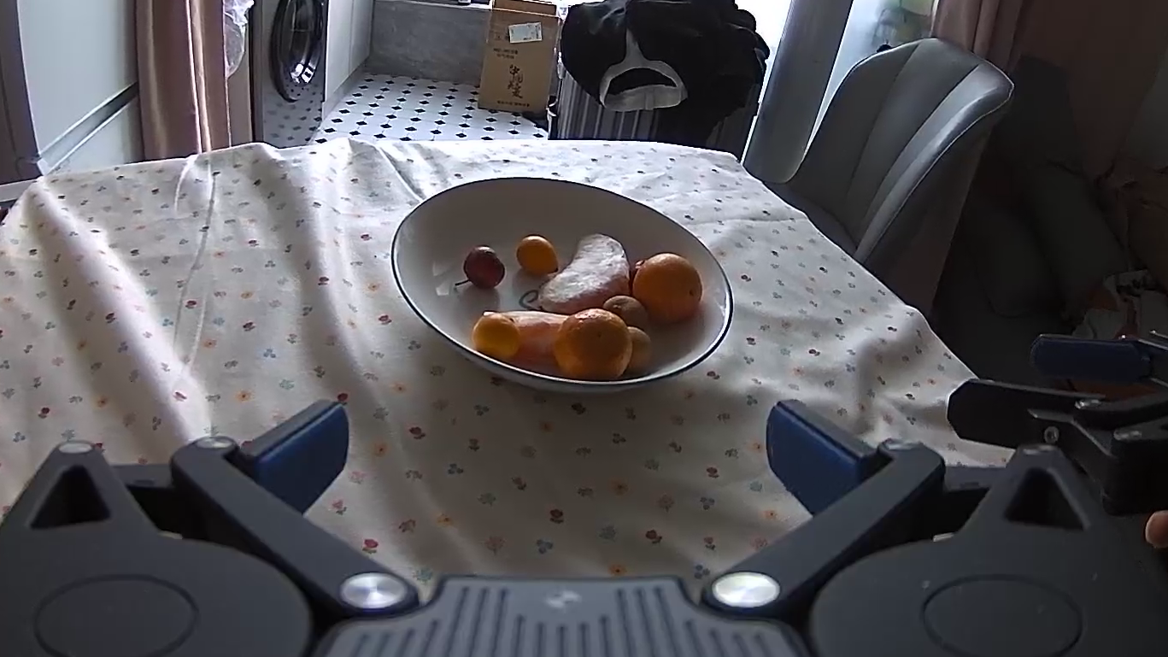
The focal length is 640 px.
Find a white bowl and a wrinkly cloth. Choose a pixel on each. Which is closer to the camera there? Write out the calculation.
White bowl: at (480, 214), depth: about 43.4 cm
Wrinkly cloth: at (138, 310), depth: about 31.7 cm
Comparison: 31.7 < 43.4
Closer: wrinkly cloth
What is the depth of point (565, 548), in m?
0.263
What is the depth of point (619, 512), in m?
0.283
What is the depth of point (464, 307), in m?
0.381
